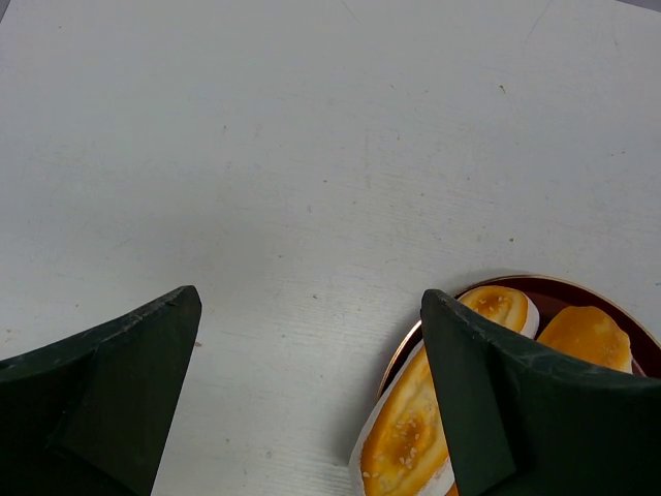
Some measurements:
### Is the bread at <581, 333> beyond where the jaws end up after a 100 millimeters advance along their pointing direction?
No.

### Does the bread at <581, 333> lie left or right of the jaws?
Right.

